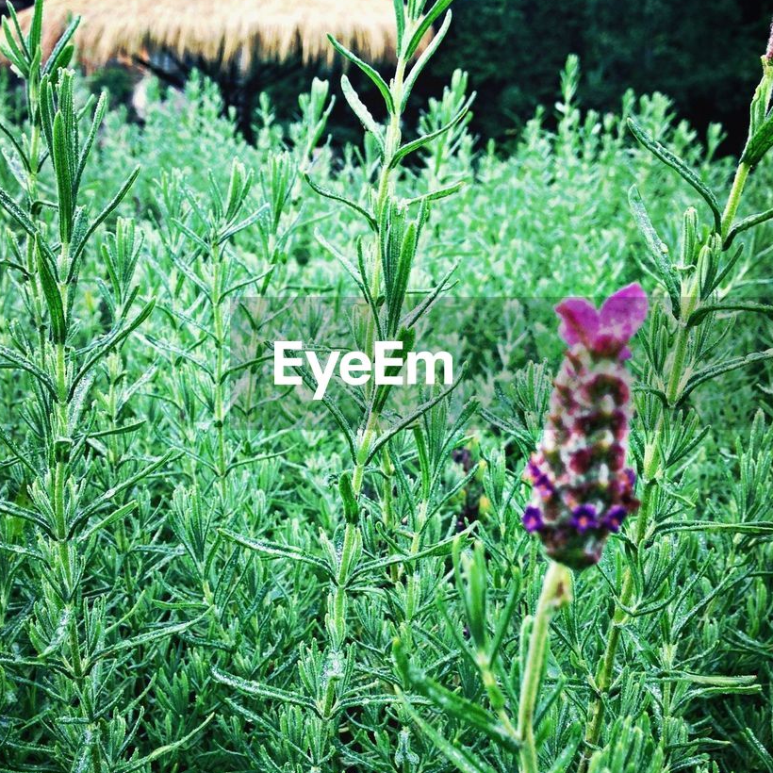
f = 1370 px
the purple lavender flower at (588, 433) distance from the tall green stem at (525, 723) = 0.05 metres
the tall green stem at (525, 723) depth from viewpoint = 0.25 metres
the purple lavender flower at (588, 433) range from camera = 0.24 metres
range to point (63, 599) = 0.28 metres
